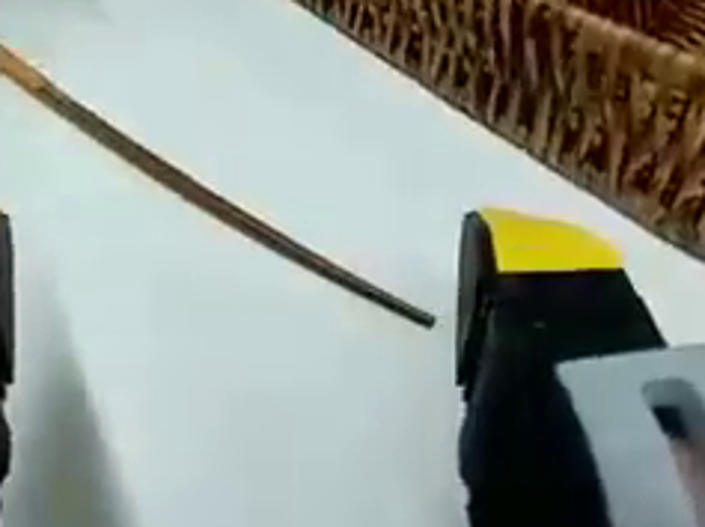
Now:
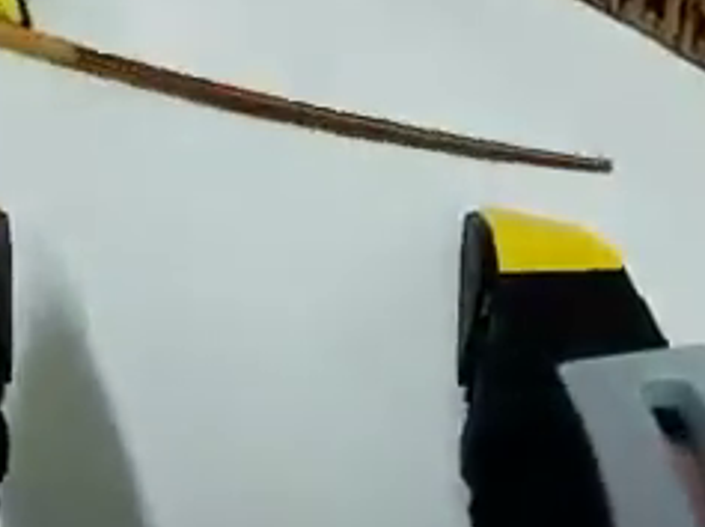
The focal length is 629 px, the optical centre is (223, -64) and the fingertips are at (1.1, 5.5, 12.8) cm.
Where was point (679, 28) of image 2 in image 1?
[547, 141]
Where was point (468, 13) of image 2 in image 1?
[352, 118]
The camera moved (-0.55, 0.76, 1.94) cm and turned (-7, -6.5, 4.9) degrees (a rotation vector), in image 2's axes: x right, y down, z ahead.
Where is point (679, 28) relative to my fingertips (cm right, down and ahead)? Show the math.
Match in image 1: (547, 141)
Lens distortion: too large to triangulate
Depth by eye ≈ 13.8 cm
Right of the camera ≈ 12.5 cm
Down from the camera ≈ 2.5 cm
From the fingertips = (right, down, depth) - fingertips = (12.5, 2.5, 13.8) - (1.1, 5.5, 12.8) = (11.4, -3.0, 1.0) cm
Between the fingers? no
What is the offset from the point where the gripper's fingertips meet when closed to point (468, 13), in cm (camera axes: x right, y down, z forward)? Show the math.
Match in image 1: (352, 118)
Lens distortion: too large to triangulate
Depth by eye ≈ 19.4 cm
Right of the camera ≈ 8.0 cm
Down from the camera ≈ 2.5 cm
From the fingertips = (right, down, depth) - fingertips = (8.0, 2.5, 19.4) - (1.1, 5.5, 12.8) = (6.9, -3.0, 6.6) cm
Between the fingers? no
